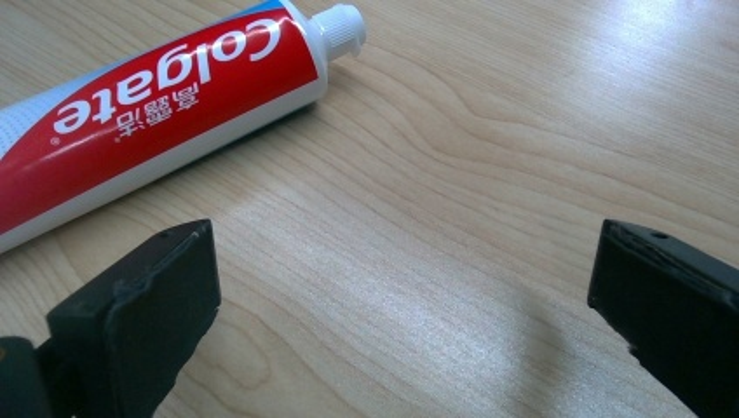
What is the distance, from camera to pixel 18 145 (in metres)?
0.105

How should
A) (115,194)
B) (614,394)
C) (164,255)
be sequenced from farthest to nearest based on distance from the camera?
(115,194), (614,394), (164,255)

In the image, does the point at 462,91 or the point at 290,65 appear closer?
the point at 290,65

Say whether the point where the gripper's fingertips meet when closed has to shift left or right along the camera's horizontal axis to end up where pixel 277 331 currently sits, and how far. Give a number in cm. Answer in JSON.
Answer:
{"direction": "left", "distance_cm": 3.5}

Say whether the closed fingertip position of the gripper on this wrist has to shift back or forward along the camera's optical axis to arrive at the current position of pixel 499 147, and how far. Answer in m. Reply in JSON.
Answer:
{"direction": "forward", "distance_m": 0.031}

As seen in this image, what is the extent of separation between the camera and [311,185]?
0.134 metres

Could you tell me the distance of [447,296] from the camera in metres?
0.114

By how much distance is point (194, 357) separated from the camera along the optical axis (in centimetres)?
10.4

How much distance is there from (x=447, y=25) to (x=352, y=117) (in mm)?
75

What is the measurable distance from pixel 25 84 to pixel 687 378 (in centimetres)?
23.9

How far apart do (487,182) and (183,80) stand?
10.5cm

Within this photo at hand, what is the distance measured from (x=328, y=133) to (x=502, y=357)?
98 millimetres

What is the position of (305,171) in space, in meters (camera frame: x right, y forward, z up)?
(-0.023, 0.137, 0.013)

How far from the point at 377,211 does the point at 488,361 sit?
5.7 centimetres

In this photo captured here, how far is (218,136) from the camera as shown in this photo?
4.95 inches

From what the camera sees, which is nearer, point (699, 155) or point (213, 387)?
point (213, 387)

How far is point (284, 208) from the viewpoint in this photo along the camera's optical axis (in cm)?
13.0

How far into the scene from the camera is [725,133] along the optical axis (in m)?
0.146

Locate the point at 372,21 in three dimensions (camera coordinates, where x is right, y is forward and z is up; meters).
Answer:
(0.002, 0.184, 0.091)

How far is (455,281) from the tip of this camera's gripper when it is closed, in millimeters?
24

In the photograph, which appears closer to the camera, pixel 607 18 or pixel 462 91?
pixel 462 91

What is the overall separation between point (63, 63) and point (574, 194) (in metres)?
0.221

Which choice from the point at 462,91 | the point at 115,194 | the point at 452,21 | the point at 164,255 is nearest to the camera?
the point at 164,255

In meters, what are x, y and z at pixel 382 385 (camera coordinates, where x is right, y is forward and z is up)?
(0.004, 0.101, -0.048)

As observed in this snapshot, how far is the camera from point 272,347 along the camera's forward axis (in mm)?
106

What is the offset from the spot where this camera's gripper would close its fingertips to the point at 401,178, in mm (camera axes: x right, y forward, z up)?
(3, 23, 17)

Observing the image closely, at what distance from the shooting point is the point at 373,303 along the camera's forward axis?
11.3 cm
